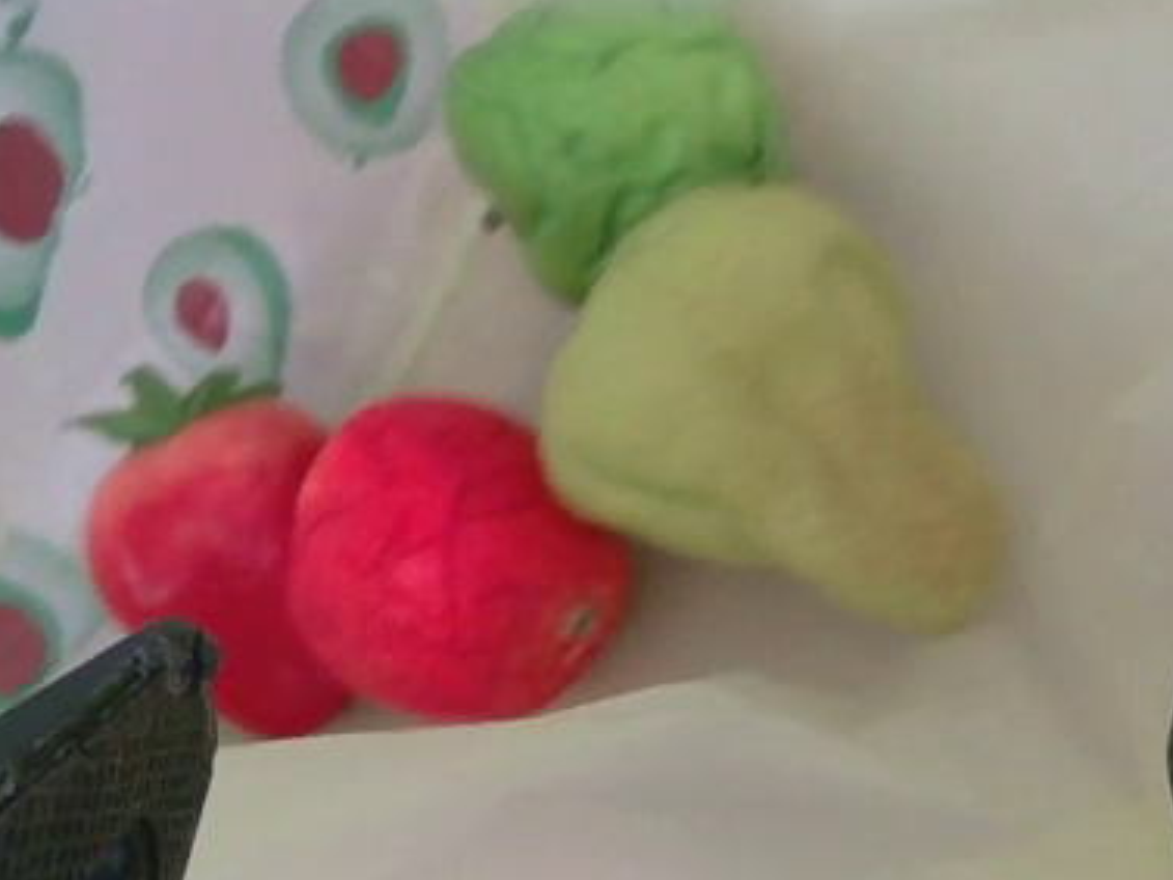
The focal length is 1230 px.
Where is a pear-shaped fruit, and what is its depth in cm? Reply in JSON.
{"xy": [742, 418], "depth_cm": 21.5}
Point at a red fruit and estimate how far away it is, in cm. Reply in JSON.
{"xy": [458, 611], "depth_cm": 21.9}
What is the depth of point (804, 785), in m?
0.229
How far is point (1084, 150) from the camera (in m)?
0.265
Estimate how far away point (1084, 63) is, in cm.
27.5
